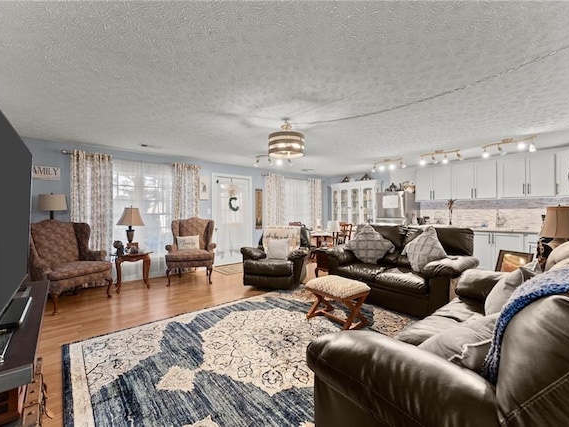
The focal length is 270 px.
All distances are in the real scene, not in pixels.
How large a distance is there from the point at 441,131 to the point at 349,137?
3.98 ft

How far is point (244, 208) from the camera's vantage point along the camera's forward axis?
6646 mm

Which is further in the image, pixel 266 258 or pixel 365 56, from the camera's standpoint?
pixel 266 258

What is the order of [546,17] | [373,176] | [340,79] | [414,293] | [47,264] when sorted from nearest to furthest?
[546,17] < [340,79] < [414,293] < [47,264] < [373,176]

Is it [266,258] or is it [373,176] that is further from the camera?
[373,176]

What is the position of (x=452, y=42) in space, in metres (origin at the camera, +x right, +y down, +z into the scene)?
(1.08, -1.10, 1.75)

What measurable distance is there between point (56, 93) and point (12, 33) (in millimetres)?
960

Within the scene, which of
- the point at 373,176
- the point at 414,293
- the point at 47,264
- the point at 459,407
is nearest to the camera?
the point at 459,407

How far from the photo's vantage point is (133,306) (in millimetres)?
3434

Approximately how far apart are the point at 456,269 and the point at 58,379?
3501mm

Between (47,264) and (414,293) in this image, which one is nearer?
(414,293)

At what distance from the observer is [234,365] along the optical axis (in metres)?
2.10

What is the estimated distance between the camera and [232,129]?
3568mm

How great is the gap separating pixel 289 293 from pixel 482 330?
2.92 meters

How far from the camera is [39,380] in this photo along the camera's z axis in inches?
56.2

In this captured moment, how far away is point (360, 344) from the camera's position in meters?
1.03

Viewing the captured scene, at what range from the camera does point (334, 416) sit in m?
1.12

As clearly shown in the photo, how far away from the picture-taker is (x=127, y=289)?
4210 millimetres

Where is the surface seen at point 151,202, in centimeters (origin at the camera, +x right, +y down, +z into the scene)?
(-251, -21, 511)

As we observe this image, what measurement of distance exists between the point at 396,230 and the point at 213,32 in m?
3.34

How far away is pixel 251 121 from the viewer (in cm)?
324

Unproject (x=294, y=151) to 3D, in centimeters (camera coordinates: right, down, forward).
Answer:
(11, -72, 313)

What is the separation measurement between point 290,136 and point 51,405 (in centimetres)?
288
